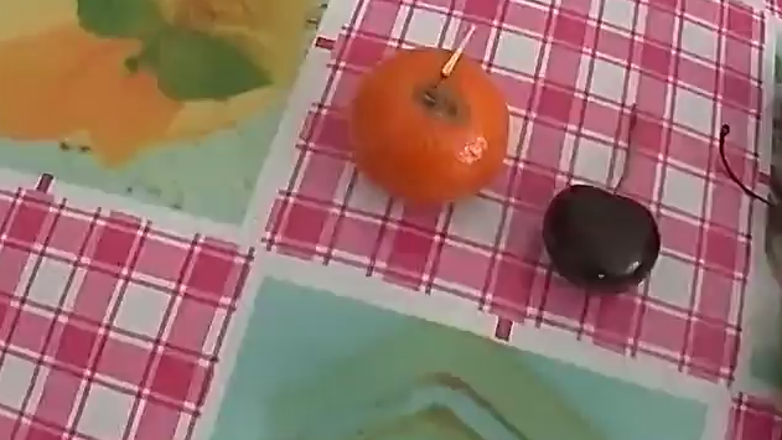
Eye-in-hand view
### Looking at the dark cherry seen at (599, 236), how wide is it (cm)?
2.8 cm

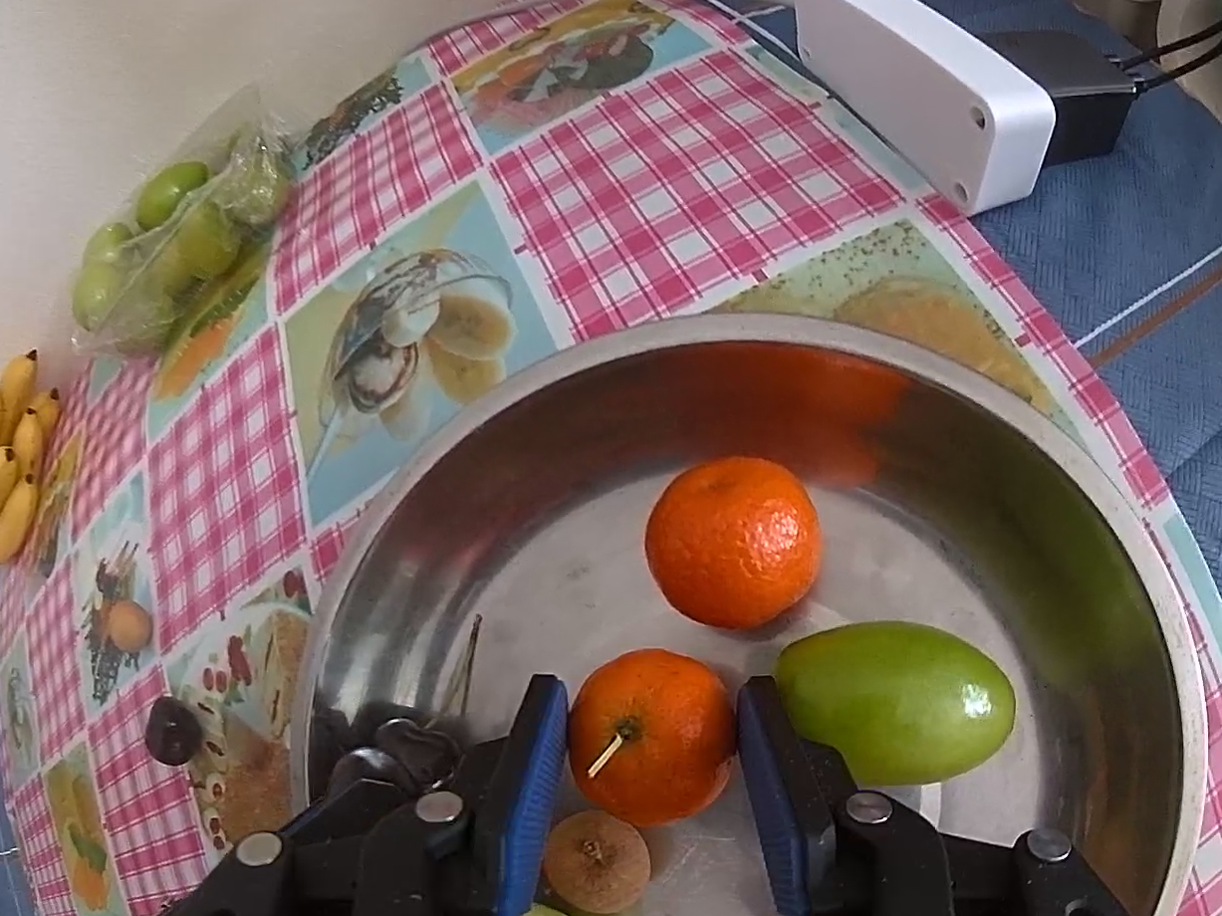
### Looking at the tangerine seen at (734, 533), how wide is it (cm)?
4.0 cm

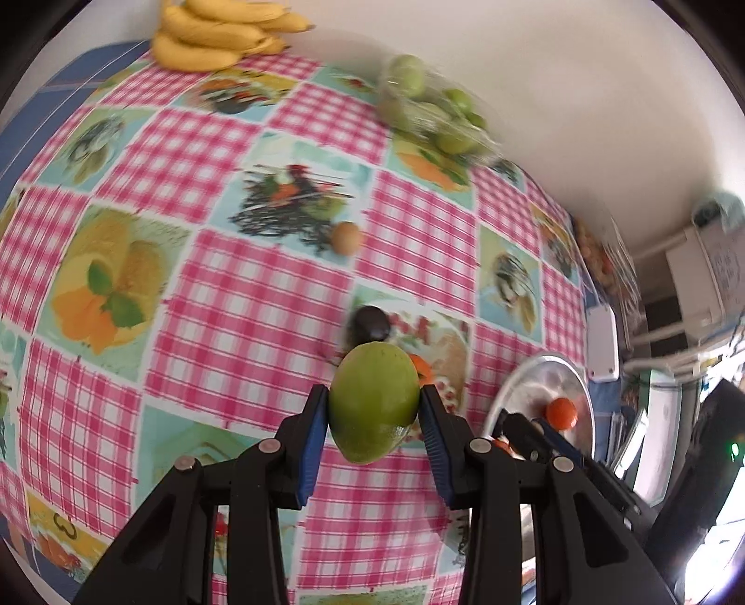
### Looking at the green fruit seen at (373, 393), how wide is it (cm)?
3.6 cm

